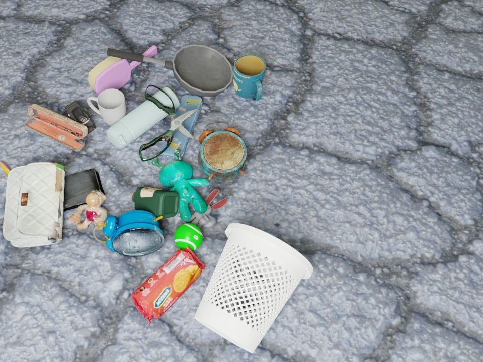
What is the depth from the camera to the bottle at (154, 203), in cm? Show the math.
Edges: (130, 197), (178, 206)
True span parallel to the image plane ≈ 11.5 cm
Apparent span = √((178 - 130)² + (206 - 197)²) = 49 px
Focal length ≈ 460 px
Depth = focal length · true span / apparent span = 460 · 11.5 / 49 = 108.0 cm
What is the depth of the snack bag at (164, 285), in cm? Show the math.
Edges: (138, 311), (196, 256)
True span parallel to the image plane ≈ 17.3 cm
Apparent span = √((196 - 138)² + (311 - 256)²) = 80 px
Depth = focal length · true span / apparent span = 460 · 17.3 / 80 = 99.5 cm
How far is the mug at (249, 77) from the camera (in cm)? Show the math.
Edges: (252, 54), (252, 100)
True span parallel to the image plane ≈ 12.6 cm
Apparent span = 100 - 54 = 46 px
Depth = focal length · true span / apparent span = 460 · 12.6 / 46 = 126.0 cm
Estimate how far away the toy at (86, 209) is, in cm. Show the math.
Edges: (105, 195), (78, 229)
True span parallel to the image plane ≈ 10.2 cm
Apparent span = √((105 - 78)² + (229 - 195)²) = 43 px
Depth = focal length · true span / apparent span = 460 · 10.2 / 43 = 109.1 cm
